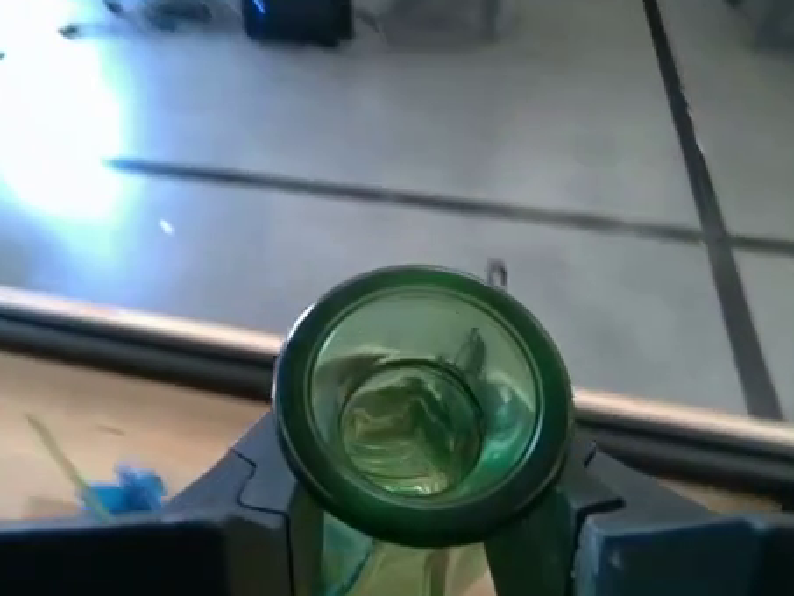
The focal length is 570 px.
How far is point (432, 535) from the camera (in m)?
0.065
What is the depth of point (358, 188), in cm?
185.2
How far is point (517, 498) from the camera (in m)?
0.067
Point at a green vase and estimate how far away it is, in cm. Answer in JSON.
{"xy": [423, 397], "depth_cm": 8.3}
